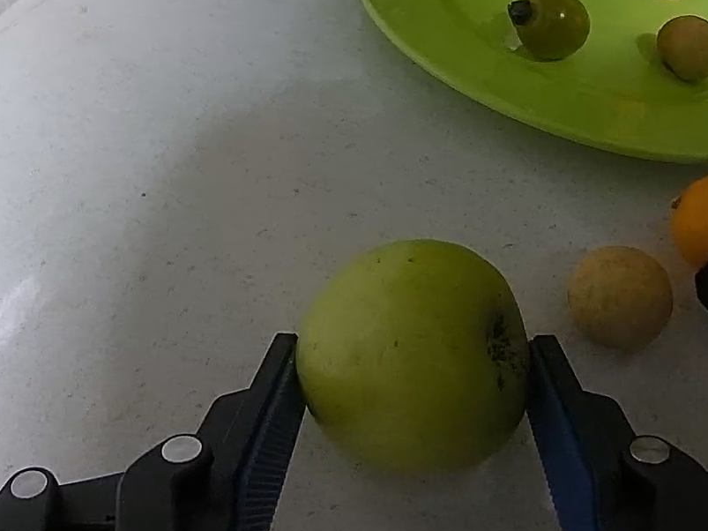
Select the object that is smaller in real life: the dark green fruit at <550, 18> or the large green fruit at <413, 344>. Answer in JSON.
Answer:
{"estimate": "dark green fruit"}
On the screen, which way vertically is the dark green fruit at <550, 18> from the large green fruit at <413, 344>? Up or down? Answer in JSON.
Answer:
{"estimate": "up"}
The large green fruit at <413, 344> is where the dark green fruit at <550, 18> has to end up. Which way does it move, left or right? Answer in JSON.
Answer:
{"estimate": "left"}
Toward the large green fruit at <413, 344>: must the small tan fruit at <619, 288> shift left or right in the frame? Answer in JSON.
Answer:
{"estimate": "left"}
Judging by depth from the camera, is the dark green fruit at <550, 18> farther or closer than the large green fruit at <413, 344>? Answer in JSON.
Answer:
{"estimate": "farther"}
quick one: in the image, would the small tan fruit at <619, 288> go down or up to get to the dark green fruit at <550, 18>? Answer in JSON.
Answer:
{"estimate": "up"}
